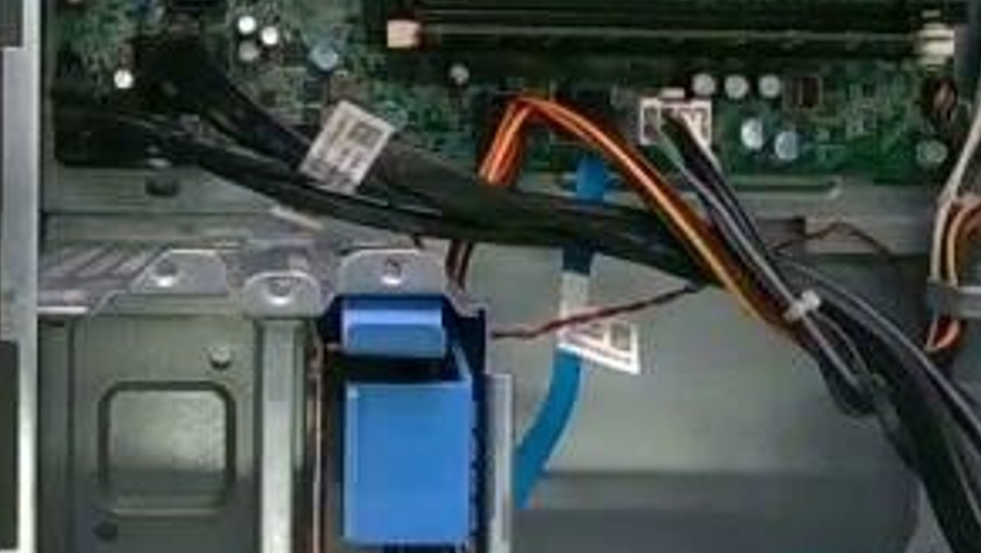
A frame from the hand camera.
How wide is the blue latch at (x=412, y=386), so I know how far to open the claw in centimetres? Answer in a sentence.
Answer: The blue latch at (x=412, y=386) is approximately 2.0 centimetres in width.
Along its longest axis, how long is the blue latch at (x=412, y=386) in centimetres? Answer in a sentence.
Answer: The object referred to as the blue latch at (x=412, y=386) is roughly 4.0 centimetres long.
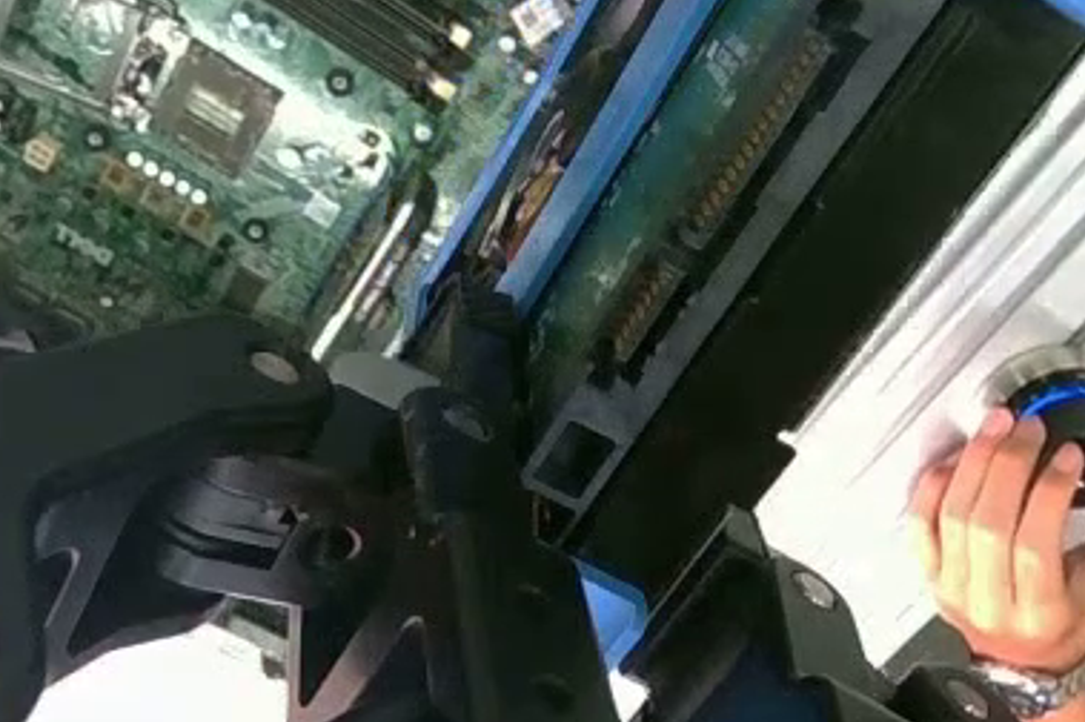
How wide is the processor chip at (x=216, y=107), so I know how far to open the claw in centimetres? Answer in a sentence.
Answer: The processor chip at (x=216, y=107) is approximately 4.2 centimetres in width.
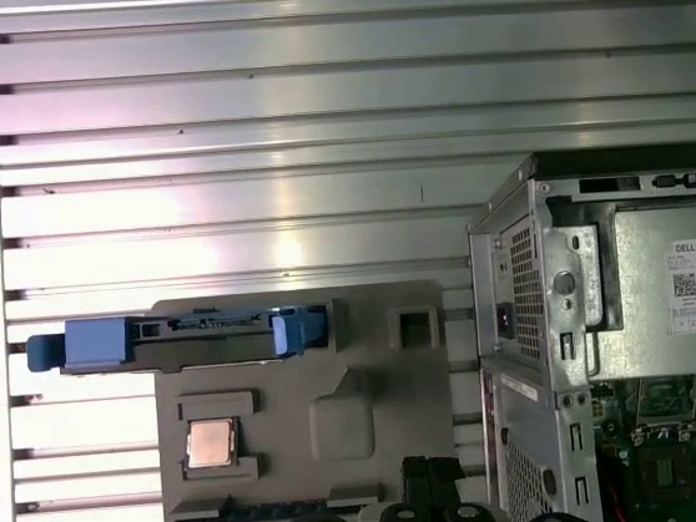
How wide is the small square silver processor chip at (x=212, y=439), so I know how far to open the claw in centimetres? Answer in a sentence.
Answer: The small square silver processor chip at (x=212, y=439) is approximately 3.4 centimetres in width.
